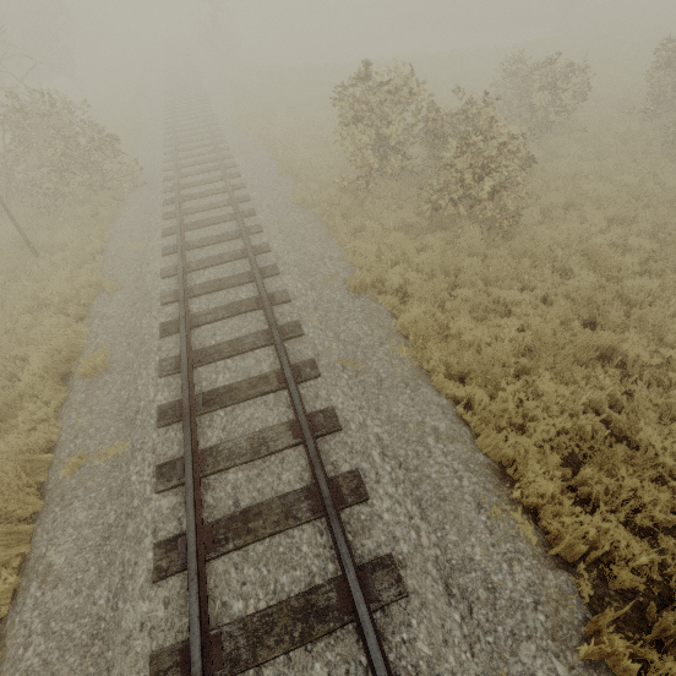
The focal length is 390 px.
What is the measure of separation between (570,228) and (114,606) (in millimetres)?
10792

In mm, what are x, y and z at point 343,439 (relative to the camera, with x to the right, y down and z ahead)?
(81, 1362, 5368)

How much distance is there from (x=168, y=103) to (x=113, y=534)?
2460 centimetres

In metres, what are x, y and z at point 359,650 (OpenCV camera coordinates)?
(0.20, 2.90, 3.75)

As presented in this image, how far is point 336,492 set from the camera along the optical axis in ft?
15.7

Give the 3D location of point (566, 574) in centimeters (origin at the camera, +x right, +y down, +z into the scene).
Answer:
(250, 258, 434)

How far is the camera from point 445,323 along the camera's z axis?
729 cm

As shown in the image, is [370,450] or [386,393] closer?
[370,450]

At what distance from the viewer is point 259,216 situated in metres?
10.5

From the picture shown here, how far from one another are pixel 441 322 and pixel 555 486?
339cm

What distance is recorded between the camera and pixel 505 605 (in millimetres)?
3995

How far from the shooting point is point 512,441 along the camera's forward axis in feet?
17.7

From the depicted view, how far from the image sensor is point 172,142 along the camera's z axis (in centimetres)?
1619

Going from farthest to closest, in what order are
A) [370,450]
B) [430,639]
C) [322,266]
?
[322,266]
[370,450]
[430,639]

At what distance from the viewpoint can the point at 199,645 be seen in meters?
3.72

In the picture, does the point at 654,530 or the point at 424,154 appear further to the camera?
the point at 424,154

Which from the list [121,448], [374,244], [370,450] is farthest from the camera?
[374,244]

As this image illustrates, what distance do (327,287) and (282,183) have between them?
19.9ft

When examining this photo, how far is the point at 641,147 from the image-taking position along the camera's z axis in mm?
12077

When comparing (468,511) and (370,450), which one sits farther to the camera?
(370,450)

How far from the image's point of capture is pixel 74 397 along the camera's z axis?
6.71 metres

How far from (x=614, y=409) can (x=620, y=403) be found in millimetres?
134

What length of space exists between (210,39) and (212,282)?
33118mm
